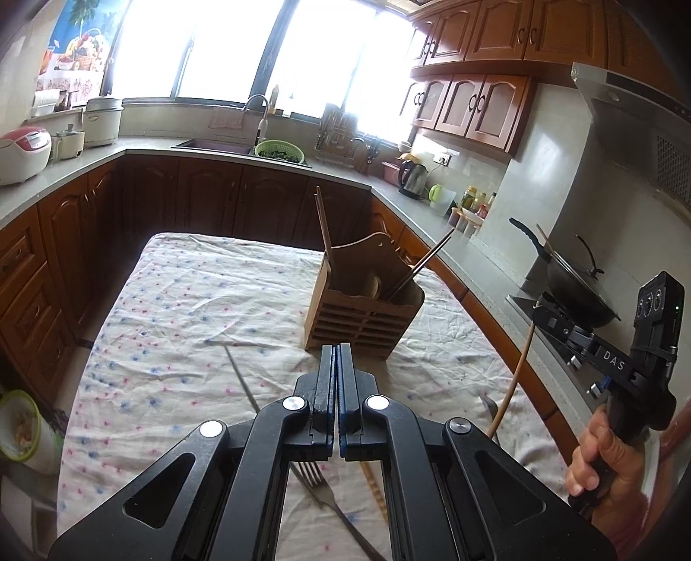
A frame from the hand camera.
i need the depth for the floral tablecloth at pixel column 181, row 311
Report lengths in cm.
37.4 cm, roughly.
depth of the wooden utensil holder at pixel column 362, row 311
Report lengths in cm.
That's 36.5 cm.
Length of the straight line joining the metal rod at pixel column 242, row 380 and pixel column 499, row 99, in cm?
Around 144.5 cm, point to point.
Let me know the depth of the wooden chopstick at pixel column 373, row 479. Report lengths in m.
Depth: 0.249 m.
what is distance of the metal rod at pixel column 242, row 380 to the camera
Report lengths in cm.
31.7 cm from the camera.
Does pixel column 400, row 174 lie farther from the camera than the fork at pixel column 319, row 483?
yes
